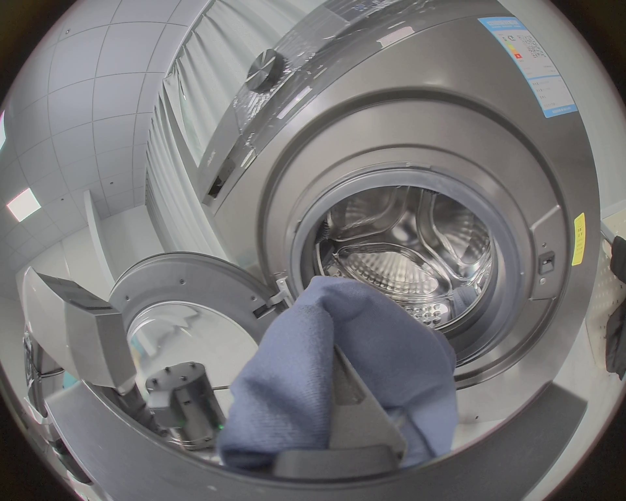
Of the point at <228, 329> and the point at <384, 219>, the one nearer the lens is the point at <228, 329>.
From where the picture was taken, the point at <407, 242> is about 44 centimetres away.
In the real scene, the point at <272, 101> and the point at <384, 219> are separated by 39 centimetres, point to point.
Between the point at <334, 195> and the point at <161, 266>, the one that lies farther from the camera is the point at <161, 266>.
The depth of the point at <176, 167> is 119 centimetres.
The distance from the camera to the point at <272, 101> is 16 centimetres.
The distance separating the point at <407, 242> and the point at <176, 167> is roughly 184 centimetres.
